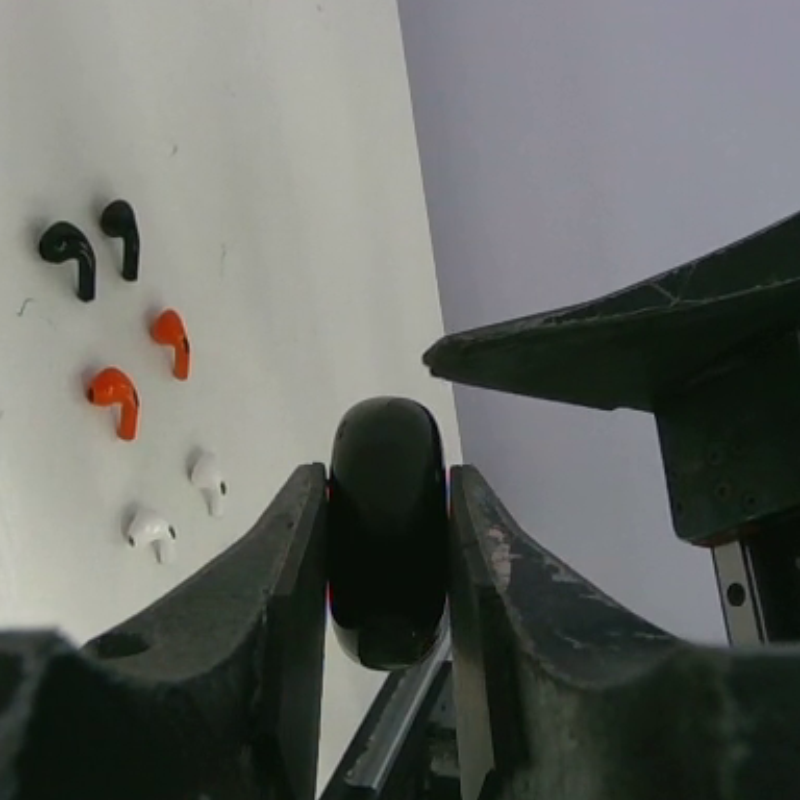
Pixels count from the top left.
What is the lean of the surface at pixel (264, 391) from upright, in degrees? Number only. 90
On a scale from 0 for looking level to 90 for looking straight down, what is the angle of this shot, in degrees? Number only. 19
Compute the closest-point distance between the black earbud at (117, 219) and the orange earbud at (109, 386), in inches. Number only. 1.7
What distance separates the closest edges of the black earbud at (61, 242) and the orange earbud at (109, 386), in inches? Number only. 1.0
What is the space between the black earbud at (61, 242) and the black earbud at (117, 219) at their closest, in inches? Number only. 0.9
